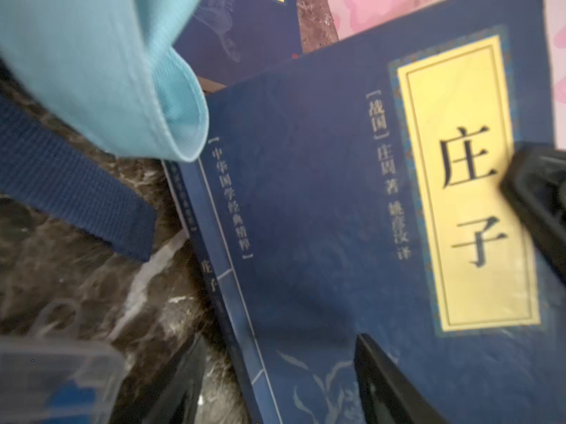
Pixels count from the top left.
Measured sideways from the fingers, the position of the blue book seen at (354, 225) is 31 millimeters right.
The sideways and vertical offset from the gripper's axis to the yellow label seen at (453, 86) is 59 millimeters right and 87 millimeters up.
The along-axis distance from the fingertips to the yellow label seen at (453, 86) works out to 25 millimeters.
